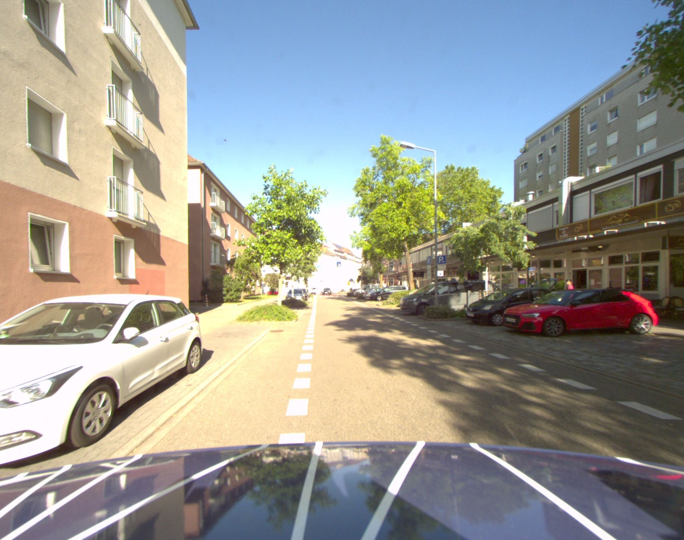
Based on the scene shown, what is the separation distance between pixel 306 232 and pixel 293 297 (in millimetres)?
9108

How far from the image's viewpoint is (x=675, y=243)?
1226 centimetres

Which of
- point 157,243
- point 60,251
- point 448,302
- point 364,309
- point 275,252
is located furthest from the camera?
point 364,309

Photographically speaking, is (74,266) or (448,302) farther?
(448,302)

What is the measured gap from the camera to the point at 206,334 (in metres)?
10.5

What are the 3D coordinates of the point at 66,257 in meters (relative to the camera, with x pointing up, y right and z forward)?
(0.33, -7.20, 7.36)

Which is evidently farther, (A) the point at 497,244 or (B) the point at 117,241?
(A) the point at 497,244

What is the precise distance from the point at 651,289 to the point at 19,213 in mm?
22543

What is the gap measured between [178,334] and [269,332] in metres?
6.65

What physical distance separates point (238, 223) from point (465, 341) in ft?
110

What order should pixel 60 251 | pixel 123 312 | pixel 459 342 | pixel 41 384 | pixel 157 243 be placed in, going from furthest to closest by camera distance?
1. pixel 157 243
2. pixel 459 342
3. pixel 60 251
4. pixel 123 312
5. pixel 41 384

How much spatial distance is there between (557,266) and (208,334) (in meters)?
22.0

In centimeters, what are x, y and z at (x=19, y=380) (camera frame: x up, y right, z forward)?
(-101, -296, 246)

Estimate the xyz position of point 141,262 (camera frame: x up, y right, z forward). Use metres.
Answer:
(0.29, -7.48, 10.65)

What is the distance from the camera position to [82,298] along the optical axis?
25.5 ft

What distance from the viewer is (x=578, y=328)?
373 inches

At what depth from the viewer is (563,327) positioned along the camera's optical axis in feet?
31.0

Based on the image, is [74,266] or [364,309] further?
[364,309]

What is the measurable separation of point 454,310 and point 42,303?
49.8 ft

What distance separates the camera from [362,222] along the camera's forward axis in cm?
2798

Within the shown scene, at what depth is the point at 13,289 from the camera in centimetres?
592

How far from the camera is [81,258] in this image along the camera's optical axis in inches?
308

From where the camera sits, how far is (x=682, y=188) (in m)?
13.9
